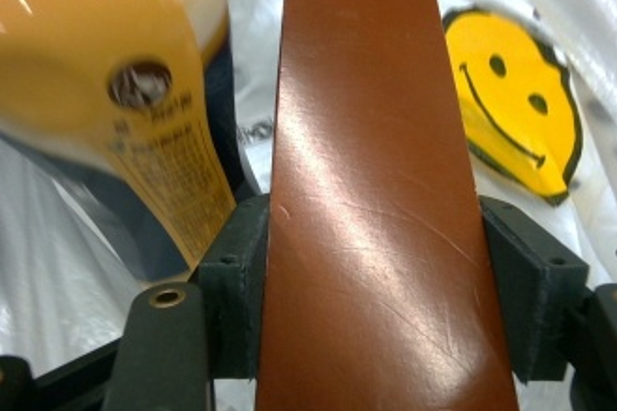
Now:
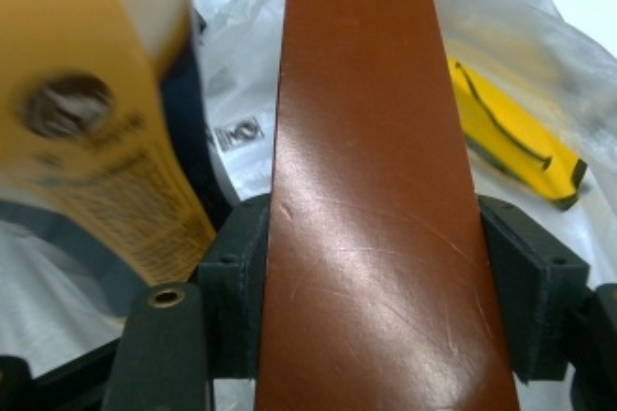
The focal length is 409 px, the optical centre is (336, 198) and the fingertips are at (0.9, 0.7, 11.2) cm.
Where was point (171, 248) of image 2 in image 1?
[202, 218]
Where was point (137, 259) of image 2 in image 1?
[174, 226]
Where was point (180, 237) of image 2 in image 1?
[209, 208]
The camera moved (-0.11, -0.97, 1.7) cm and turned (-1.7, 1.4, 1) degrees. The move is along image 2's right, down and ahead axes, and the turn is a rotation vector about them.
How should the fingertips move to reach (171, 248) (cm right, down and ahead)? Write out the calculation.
In image 1: (202, 218)
Lens distortion: small
Corrected for the turn = (202, 218) rotated by (1.7, -1.4, -1) degrees = (191, 208)
Parallax in y = 208 - 248 = -40 px
Pixels from centre = 208 - 198 = 10 px
Depth = (focal length × move down - pixels from centre × move ahead) / parallax = (409 × (-0.97) - 10 × 1.7) / (-40) = (-396.73 - 17) / (-40) = -413.73 / (-40) = 10.3 cm
Right of the camera = (x - centre x) × depth / focal length = (171 - 336) × 10.3 / 409 = -4.2 cm
Down from the camera = (y - centre y) × depth / focal length = (248 - 198) × 10.3 / 409 = 1.3 cm
Offset = (right, down, depth) - fingertips = (-4.2, 1.3, 10.3) - (0.9, 0.7, 11.2) = (-5.1, 0.6, -0.9) cm
Between the fingers? no
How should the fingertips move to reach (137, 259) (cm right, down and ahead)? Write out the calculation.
In image 1: (174, 226)
Lens distortion: small
Corrected for the turn = (174, 226) rotated by (1.7, -1.4, -1) degrees = (163, 217)
Parallax in y = 217 - 259 = -42 px
Pixels from centre = 217 - 198 = 19 px
Depth = (focal length × move down - pixels from centre × move ahead) / parallax = (409 × (-0.97) - 19 × 1.7) / (-42) = (-396.73 - 32.3) / (-42) = -429.03 / (-42) = 10.2 cm
Right of the camera = (x - centre x) × depth / focal length = (137 - 336) × 10.2 / 409 = -5.0 cm
Down from the camera = (y - centre y) × depth / focal length = (259 - 198) × 10.2 / 409 = 1.5 cm
Offset = (right, down, depth) - fingertips = (-5.0, 1.5, 10.2) - (0.9, 0.7, 11.2) = (-5.9, 0.8, -1.0) cm
Between the fingers? no
